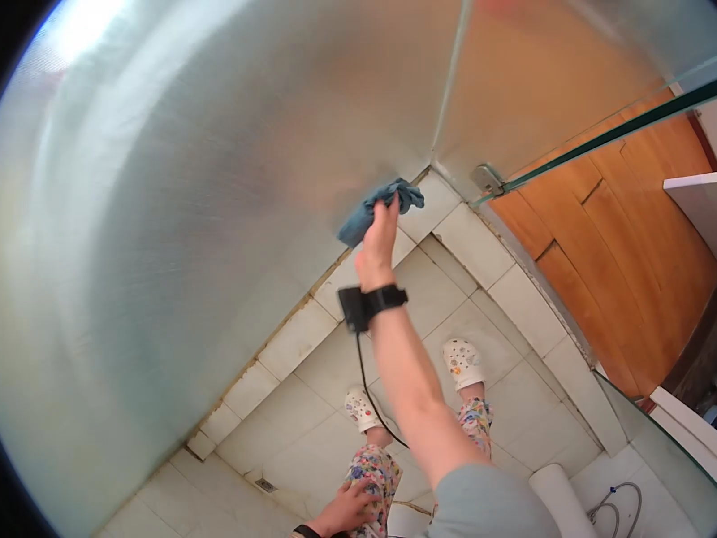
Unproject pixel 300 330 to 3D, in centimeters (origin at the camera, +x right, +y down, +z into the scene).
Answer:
(-17.0, 17.5, 77.3)

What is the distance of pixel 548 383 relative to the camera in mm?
707

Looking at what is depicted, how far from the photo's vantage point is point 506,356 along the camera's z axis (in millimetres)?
741

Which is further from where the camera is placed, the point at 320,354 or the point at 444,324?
the point at 320,354

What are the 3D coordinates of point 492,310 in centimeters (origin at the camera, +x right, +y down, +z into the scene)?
(38.5, 11.9, 72.3)

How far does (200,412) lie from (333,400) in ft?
1.80

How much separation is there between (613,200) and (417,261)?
765 mm

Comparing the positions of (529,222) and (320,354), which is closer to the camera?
(529,222)

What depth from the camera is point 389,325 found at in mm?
388

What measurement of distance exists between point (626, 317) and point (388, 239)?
1027 millimetres

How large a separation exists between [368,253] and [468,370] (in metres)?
0.52

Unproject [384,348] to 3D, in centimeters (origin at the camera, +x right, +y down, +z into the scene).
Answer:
(3.6, 11.6, 38.8)

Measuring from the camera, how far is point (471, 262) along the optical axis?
0.67 meters

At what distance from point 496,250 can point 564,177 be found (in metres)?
0.38

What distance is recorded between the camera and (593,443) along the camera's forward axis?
68.5 centimetres

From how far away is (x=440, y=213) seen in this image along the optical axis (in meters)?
0.66

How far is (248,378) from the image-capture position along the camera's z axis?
82.1 centimetres

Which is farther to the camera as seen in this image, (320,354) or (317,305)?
(320,354)

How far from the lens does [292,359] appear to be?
789mm

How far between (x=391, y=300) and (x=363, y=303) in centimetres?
4.2

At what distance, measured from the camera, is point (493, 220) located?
2.084 ft
